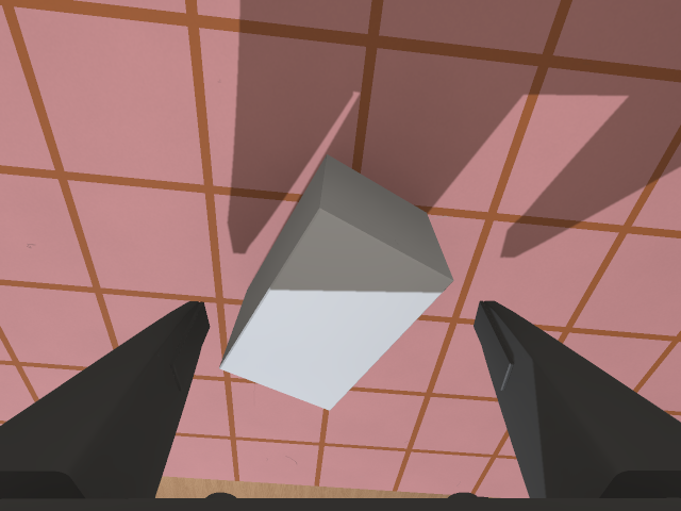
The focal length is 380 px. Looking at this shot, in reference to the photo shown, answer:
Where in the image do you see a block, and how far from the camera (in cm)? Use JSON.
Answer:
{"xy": [336, 289], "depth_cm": 8.7}

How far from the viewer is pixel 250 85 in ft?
0.32

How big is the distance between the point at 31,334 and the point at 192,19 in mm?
133

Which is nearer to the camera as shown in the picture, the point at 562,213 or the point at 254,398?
the point at 562,213

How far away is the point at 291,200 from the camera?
0.372ft

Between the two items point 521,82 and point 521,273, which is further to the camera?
point 521,273

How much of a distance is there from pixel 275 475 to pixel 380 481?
56mm

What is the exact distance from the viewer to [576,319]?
137mm

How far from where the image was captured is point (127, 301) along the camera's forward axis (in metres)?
0.14

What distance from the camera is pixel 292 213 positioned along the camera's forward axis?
115 millimetres

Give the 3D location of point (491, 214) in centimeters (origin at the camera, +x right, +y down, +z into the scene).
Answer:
(4.6, -1.2, 11.5)

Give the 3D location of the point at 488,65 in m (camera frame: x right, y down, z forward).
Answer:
(0.037, -0.047, 0.093)

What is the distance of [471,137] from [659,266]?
0.08m

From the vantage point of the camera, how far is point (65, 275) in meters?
0.13

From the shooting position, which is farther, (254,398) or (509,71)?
(254,398)

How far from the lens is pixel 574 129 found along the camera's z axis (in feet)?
0.33

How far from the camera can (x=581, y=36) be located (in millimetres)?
89
